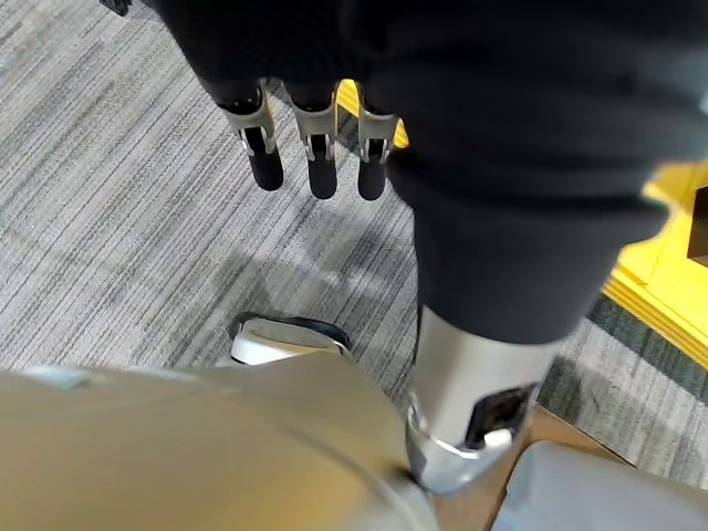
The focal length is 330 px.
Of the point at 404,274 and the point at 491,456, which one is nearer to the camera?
the point at 491,456

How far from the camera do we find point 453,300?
0.213 ft

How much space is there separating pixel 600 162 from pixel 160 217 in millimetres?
608

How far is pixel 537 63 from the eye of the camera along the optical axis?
0.141ft

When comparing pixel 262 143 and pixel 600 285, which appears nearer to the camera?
pixel 600 285

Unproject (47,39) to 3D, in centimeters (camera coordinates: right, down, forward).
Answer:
(-53.5, -39.6, 55.1)

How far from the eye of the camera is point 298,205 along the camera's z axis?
1.844 feet

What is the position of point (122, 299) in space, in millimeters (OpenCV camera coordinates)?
(-369, 38, 510)

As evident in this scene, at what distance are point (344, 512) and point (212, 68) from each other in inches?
6.14

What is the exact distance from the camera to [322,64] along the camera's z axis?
0.067 m

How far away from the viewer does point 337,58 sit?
64 mm

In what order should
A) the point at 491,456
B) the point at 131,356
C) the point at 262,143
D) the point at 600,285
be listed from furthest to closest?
the point at 131,356, the point at 262,143, the point at 491,456, the point at 600,285

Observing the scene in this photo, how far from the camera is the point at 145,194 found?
0.536m

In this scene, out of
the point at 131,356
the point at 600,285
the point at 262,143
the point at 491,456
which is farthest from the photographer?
the point at 131,356

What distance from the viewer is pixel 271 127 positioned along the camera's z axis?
0.150 meters

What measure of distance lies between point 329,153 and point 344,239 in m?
0.391

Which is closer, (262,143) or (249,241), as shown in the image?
(262,143)

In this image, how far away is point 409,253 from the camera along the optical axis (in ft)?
1.886

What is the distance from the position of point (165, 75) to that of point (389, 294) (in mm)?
532

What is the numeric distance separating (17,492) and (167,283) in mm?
416

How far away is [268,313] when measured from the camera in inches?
20.81

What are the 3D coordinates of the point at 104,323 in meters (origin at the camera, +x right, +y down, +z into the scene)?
(-0.391, 0.074, 0.503)

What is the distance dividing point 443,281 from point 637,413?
0.737 m
